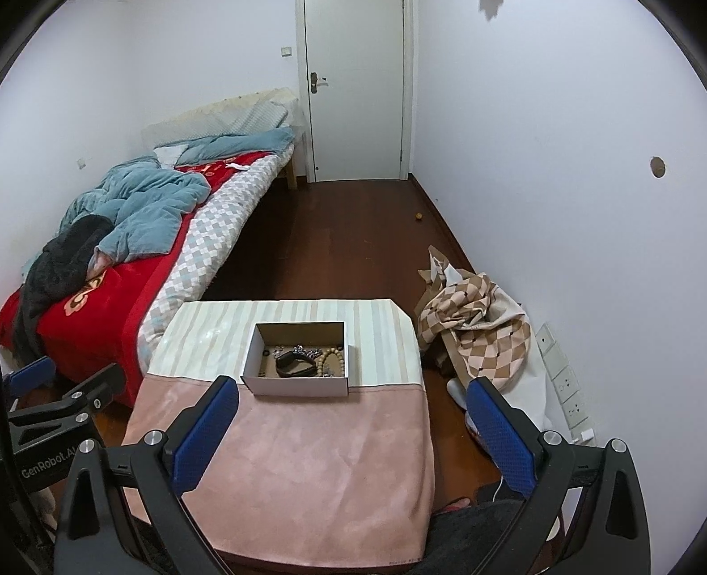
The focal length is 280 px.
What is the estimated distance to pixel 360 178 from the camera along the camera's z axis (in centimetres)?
245.7

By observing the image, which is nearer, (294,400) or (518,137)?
(294,400)

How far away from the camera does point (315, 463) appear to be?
1.219ft

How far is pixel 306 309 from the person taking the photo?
2.049 feet

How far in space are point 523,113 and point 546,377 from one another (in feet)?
2.982

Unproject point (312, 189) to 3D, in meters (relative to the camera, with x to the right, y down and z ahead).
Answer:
(-0.357, -0.872, 2.318)

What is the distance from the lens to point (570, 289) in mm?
617

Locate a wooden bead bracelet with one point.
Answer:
(329, 358)

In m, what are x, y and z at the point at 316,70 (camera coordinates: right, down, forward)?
(-0.293, -1.778, 1.726)

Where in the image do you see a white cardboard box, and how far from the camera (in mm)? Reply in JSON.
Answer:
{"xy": [296, 384], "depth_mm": 428}

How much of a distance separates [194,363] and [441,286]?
876mm

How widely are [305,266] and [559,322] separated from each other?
123.1 cm

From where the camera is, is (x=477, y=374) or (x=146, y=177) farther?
(x=146, y=177)

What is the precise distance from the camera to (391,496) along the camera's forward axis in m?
0.329

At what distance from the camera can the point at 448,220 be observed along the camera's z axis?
5.357 ft

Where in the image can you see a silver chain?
[302, 351]

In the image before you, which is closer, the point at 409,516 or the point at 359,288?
the point at 409,516

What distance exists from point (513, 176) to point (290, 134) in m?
1.635

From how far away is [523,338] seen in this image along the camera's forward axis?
2.390 feet

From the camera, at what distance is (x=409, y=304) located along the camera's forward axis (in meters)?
1.262
